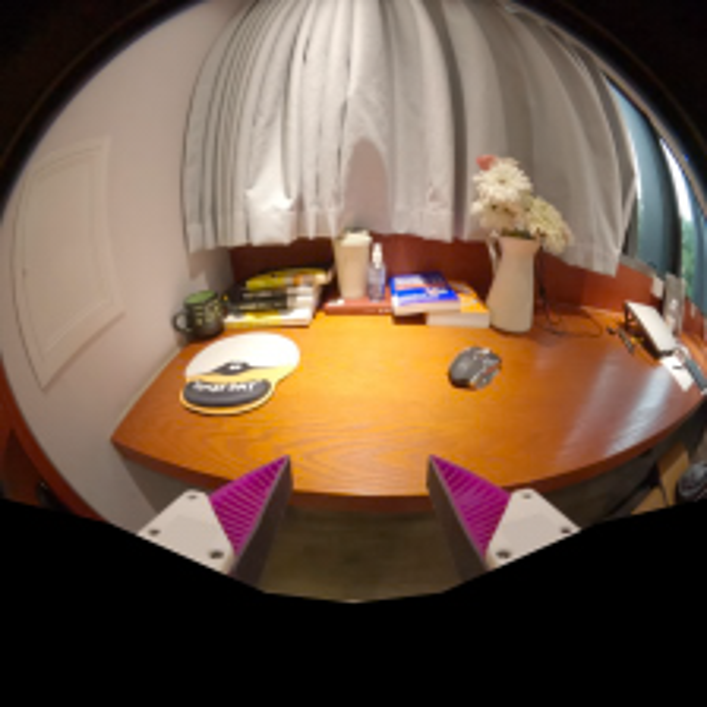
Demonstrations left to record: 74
### Give the depth of the white container located at [355, 266] relative to the camera. [meters] Round it.
0.63

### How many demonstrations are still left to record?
There are 74 demonstrations left to record.

### distance camera the dark grey mouse located at [475, 367]
[meters] Round it.
0.41

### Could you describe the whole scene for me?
A wooden desk stands against a wall beneath a pale curtain, with a computer mouse and a mouse pad on its surface. Along the back are books, a dark mug, a pale cup, a small clear bottle and a white vase of flowers. Two gripper fingers with purple ribbed inner faces reach in from the bottom.

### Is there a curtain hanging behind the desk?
Yes, there is.

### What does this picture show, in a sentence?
It shows a gripper facing a wooden desk that holds a mouse, a mouse pad, books, a mug and a vase of flowers.

### How far back from the lens is the orange wooden table located at [380, 427], in meters? Round it.
0.36

